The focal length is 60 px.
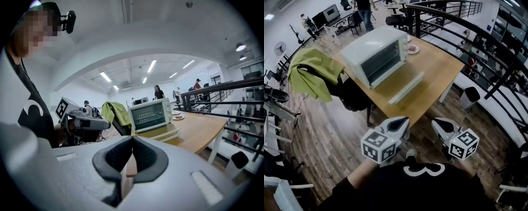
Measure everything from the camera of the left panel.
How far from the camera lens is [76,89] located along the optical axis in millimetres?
2252

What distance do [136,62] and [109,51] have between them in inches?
99.86

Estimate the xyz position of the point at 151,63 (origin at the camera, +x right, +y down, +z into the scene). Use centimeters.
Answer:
(97.4, -214.4, 276.0)

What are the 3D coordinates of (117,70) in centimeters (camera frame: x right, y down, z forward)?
(-85.9, -211.8, 339.3)

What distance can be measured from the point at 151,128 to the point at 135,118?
0.186 m

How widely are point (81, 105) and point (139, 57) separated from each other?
3715mm

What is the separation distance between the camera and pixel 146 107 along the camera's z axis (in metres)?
0.609

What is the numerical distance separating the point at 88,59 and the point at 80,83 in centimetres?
219.2

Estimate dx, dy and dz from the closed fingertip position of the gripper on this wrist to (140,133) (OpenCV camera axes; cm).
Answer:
(8.1, 21.3, 43.9)

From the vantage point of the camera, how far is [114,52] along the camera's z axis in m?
1.075

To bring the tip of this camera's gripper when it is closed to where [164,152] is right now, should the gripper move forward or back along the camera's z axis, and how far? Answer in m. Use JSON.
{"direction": "back", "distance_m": 0.052}

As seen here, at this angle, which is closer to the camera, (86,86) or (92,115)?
(92,115)

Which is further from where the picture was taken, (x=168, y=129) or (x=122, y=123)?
(x=122, y=123)

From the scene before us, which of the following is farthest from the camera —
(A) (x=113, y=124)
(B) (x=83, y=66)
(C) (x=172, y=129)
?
(B) (x=83, y=66)

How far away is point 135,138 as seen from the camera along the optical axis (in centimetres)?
9.7

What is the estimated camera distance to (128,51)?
107.3 cm

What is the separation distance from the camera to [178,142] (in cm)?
29.3

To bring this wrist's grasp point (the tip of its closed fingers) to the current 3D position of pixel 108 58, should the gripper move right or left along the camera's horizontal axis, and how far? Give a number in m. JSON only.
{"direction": "left", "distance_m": 0.518}

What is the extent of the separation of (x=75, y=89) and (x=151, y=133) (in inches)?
132.91

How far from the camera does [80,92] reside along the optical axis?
2.524 meters

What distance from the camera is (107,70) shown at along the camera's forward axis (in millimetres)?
3108

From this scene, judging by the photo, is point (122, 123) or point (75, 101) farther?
point (75, 101)

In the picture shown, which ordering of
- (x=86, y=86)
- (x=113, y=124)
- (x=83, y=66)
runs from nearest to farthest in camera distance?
(x=113, y=124) < (x=83, y=66) < (x=86, y=86)

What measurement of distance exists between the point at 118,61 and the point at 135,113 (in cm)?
322.6

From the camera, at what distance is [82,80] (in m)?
2.695

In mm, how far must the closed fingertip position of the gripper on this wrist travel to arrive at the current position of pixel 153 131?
495

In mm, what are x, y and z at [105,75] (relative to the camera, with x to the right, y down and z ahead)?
(-1382, -1526, 2799)
